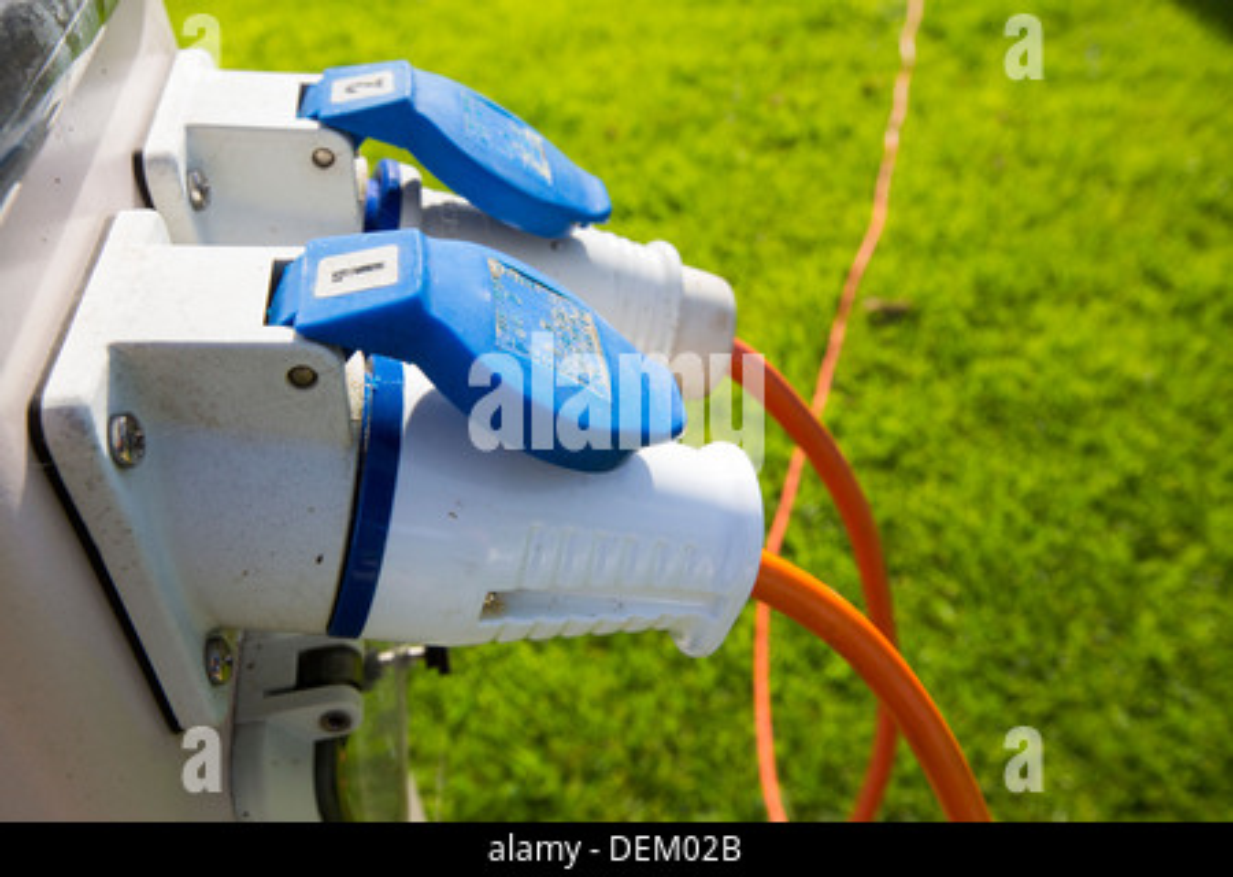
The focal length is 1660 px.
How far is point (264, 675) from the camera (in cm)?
44.8
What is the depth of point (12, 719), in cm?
32.7
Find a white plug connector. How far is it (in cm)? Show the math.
Location: (560, 541)
Opposite edges: (390, 533), (760, 549)
Apparent size = sqrt((760 - 390)^2 + (549 - 533)^2) = 370 px
Actual size: about 8.5 cm
Distance from the camera = focal length * actual size / apparent size = 1660 * 8.5 / 370 = 38.1 cm
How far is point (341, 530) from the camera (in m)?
0.37
